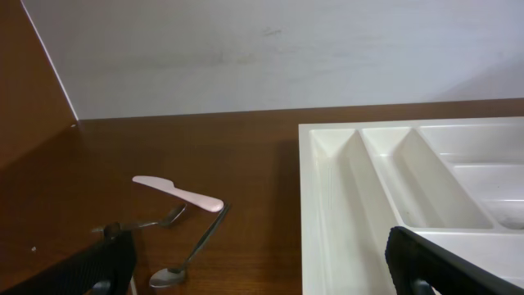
**Question:** What's nearer the fingertips, the pale pink plastic knife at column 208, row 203 or the metal spoon at column 168, row 277?
A: the metal spoon
B: the pale pink plastic knife
**Answer:** A: the metal spoon

